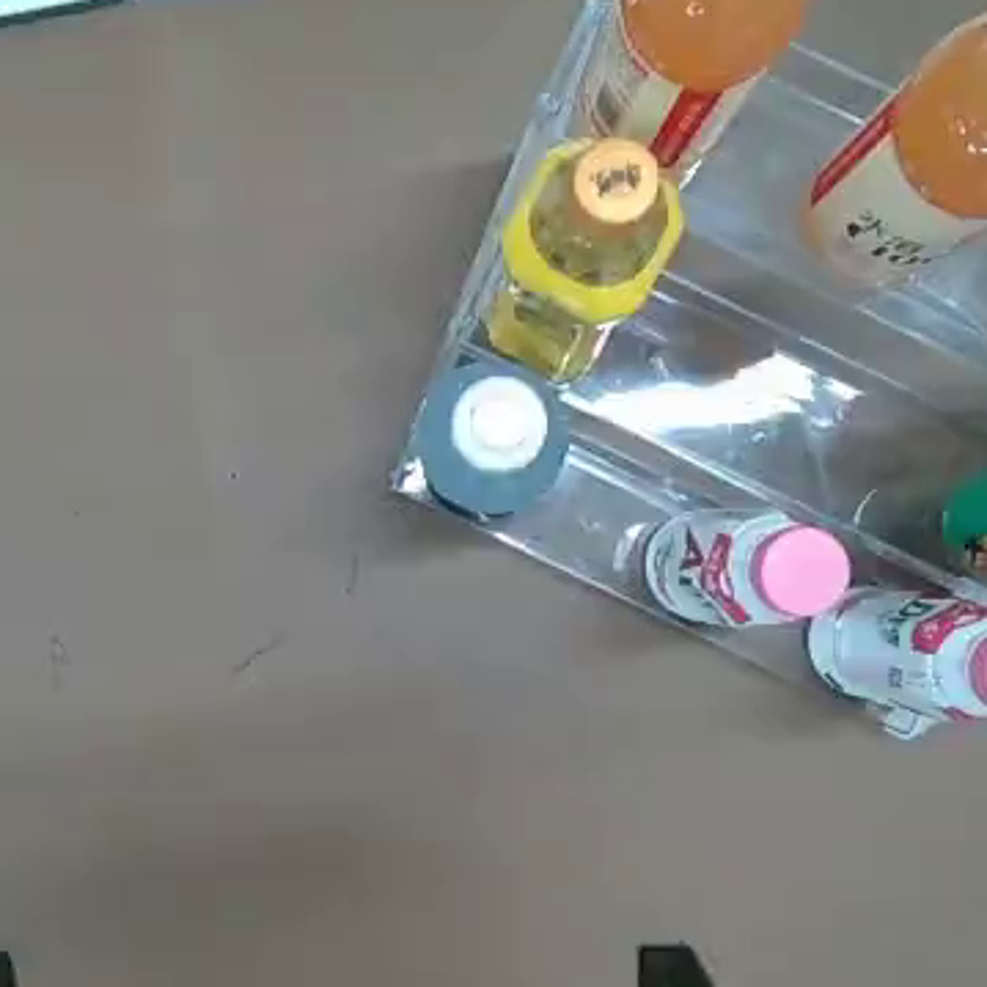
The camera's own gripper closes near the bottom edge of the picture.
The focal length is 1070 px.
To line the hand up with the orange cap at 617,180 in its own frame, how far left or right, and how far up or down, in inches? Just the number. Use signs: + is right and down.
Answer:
(3.1, -6.4)
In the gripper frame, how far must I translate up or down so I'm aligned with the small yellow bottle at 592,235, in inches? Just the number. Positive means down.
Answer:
-5.8
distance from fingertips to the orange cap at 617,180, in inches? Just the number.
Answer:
11.0
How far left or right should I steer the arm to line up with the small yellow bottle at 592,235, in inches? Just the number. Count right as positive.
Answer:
2.9
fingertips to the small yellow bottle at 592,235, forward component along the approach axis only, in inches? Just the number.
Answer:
8.8
